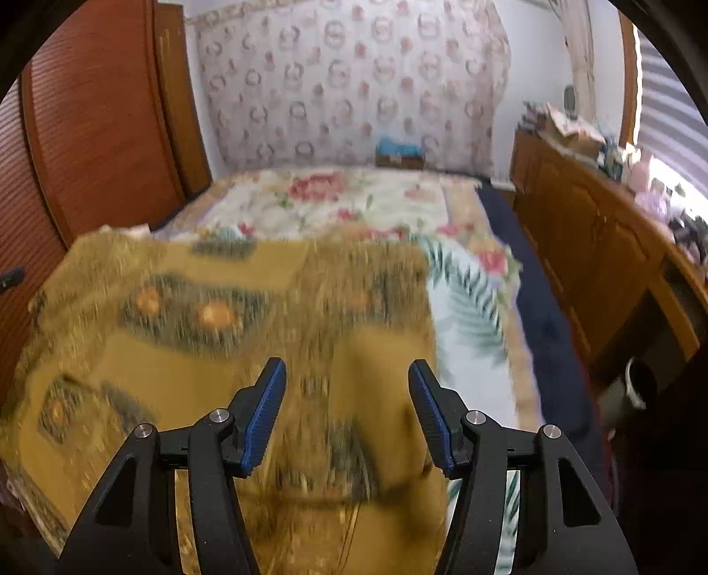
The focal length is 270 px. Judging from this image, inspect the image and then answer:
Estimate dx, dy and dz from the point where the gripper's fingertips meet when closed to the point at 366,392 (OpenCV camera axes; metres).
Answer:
(0.012, 0.028, 0.039)

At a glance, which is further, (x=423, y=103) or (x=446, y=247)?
(x=423, y=103)

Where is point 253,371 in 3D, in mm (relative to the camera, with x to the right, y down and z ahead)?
(-71, 60, 193)

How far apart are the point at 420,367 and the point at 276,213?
98.7 centimetres

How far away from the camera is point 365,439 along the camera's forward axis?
147mm

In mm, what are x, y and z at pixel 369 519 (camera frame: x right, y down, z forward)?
(13, 131, 117)

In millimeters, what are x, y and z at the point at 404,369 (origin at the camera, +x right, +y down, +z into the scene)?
(38, 50, 173)

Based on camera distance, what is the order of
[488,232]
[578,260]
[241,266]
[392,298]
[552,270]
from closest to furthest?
[392,298] → [241,266] → [488,232] → [578,260] → [552,270]

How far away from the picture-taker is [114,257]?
0.299m

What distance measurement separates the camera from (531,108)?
113.7 centimetres

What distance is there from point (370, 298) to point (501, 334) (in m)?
0.121

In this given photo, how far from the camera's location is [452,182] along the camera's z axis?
3.788 feet

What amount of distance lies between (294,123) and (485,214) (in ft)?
5.047

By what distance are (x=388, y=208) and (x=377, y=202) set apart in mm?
65

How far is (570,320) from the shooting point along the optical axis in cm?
99.7

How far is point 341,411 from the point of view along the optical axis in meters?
0.164

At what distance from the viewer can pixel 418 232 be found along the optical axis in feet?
2.705

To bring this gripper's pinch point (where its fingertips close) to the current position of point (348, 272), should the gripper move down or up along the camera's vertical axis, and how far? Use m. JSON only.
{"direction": "up", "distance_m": 0.056}

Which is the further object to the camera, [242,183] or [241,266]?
[242,183]

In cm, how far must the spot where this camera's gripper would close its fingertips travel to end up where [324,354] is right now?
7.5

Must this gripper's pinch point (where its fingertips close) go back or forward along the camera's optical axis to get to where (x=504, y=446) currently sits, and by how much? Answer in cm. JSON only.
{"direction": "back", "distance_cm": 6.8}

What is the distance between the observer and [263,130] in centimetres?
175.3

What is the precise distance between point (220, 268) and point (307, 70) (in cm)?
189.6

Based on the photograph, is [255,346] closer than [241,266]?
Yes

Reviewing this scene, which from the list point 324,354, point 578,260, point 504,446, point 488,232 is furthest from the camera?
point 578,260

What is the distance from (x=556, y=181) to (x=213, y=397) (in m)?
1.700

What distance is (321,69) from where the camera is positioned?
139.9 centimetres
